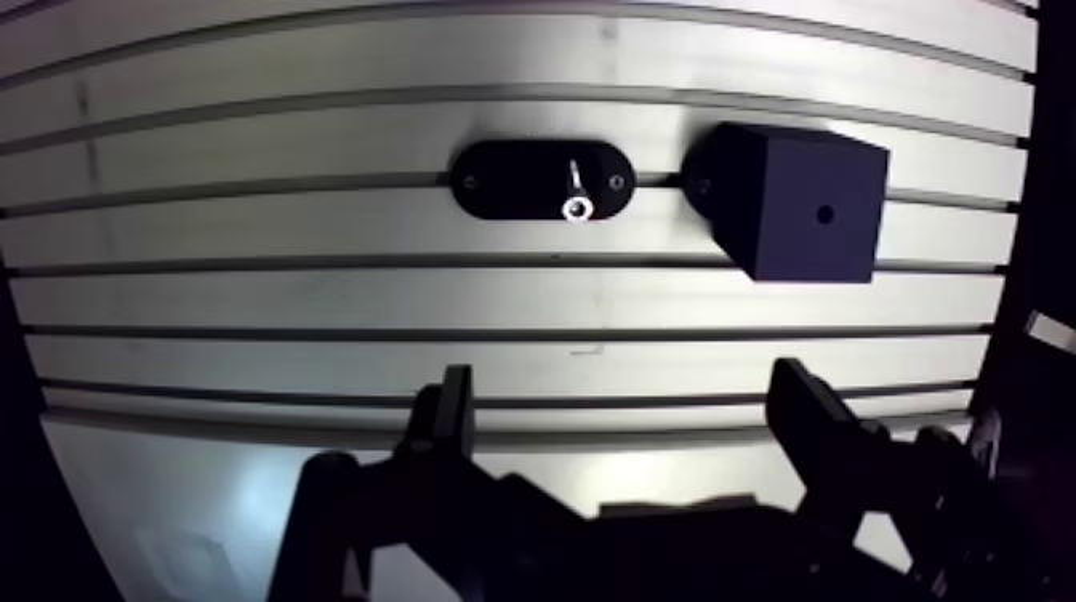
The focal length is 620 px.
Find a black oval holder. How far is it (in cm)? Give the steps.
Location: (505, 181)
Endpoints: (447, 179), (636, 179)
Size in the image = 636 - 447 = 189 px
Actual size ≈ 10.7 cm
Distance = focal length * actual size / size in the image = 620 * 10.7 / 189 = 35.1 cm
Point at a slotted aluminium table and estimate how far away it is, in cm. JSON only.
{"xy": [321, 305], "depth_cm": 38.3}
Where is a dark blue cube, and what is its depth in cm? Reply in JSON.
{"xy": [799, 200], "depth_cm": 28.2}
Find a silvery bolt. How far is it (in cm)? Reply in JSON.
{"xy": [578, 210], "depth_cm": 30.8}
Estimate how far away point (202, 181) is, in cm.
35.0
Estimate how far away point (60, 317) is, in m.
0.389
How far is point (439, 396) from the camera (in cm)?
14.9
